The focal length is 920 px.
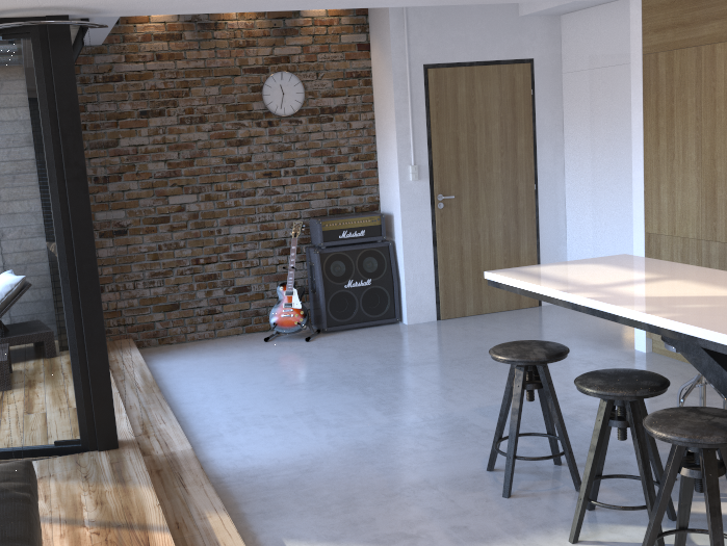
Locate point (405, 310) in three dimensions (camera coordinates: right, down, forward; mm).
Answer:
(349, 317, 7791)

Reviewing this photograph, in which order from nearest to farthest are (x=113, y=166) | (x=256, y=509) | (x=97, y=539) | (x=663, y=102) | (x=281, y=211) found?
(x=97, y=539), (x=256, y=509), (x=663, y=102), (x=113, y=166), (x=281, y=211)

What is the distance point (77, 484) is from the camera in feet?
13.1

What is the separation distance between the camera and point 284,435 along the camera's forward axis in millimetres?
5121

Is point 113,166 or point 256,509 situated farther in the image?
point 113,166

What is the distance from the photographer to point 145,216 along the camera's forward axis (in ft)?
24.2

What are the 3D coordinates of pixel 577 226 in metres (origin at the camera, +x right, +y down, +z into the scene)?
(1.84, -0.40, 8.01)

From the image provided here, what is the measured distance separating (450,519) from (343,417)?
61.5 inches

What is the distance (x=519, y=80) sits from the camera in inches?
309

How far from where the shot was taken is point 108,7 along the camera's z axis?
402 centimetres

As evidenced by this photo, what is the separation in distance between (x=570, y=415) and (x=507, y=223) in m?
3.05

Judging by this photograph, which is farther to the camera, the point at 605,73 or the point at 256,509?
the point at 605,73

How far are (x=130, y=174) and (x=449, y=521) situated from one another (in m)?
4.47

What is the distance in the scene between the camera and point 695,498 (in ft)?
13.0

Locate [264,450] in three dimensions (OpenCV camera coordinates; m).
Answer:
(-0.53, 0.95, 4.88)

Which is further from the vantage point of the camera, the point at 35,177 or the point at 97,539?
the point at 35,177

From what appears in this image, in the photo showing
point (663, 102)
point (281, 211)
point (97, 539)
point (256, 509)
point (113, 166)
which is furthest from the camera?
point (281, 211)

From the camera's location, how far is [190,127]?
7.42 m

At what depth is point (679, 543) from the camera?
3345 mm

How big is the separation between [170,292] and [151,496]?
152 inches

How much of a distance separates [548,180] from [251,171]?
8.43 ft

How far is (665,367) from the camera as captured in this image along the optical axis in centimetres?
601

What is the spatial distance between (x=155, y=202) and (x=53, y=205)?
3160 millimetres
